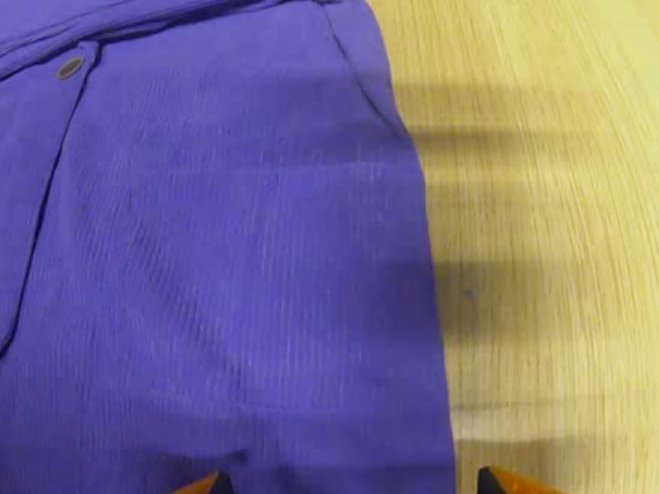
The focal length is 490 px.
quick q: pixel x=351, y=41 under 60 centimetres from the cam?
Yes

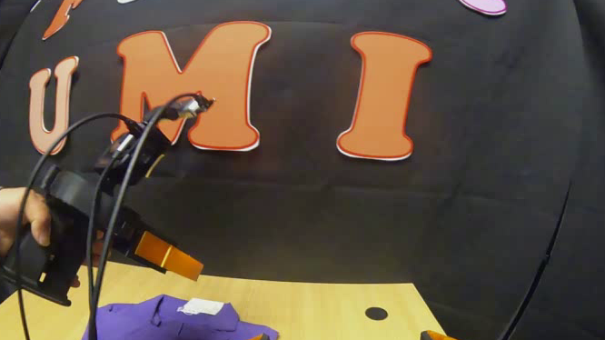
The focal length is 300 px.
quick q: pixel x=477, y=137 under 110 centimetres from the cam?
Yes

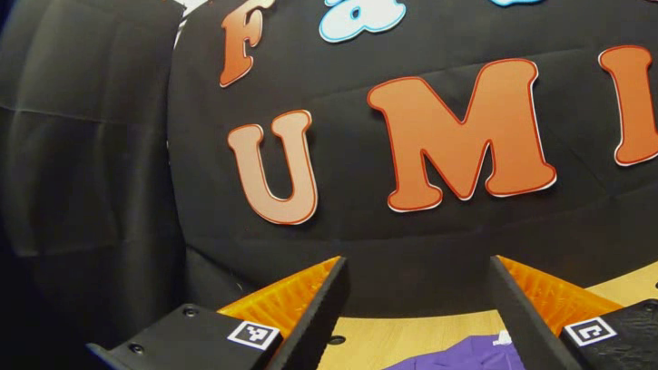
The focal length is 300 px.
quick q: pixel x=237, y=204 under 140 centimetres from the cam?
Yes

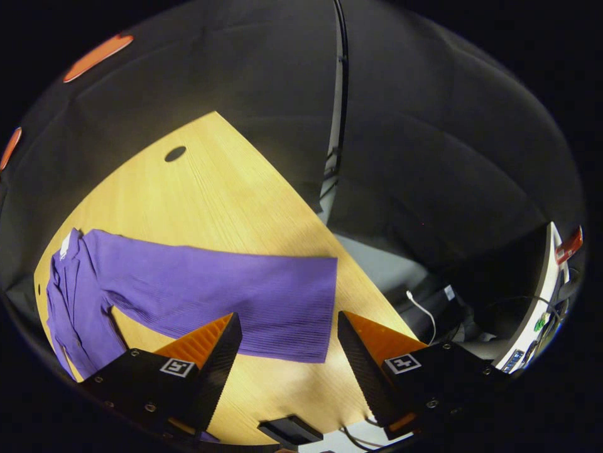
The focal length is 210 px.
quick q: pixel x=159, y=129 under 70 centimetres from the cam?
Yes

